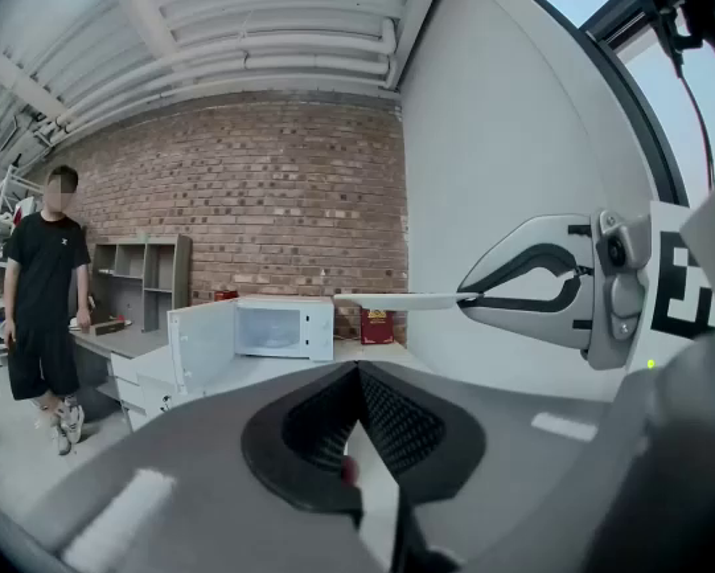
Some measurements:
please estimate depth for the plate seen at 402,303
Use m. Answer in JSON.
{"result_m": 0.150}

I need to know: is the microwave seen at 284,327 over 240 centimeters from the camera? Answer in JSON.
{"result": false}

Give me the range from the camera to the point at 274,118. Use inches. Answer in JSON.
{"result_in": 41.8}

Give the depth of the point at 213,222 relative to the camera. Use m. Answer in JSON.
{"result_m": 1.031}

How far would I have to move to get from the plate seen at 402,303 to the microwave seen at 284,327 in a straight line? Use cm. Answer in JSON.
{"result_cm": 103.0}

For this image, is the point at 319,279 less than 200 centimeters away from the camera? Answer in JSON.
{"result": true}

